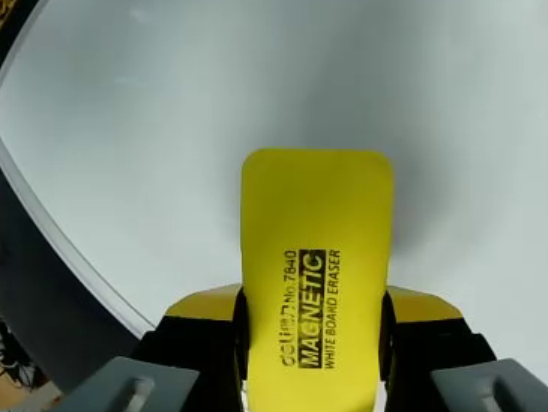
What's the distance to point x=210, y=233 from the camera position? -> Approximately 160 millimetres
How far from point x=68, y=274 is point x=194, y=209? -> Approximately 114 millimetres
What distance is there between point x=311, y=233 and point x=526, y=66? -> Approximately 157 millimetres
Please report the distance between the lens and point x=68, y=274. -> Approximately 182 millimetres
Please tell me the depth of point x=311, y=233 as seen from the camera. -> Approximately 93 millimetres
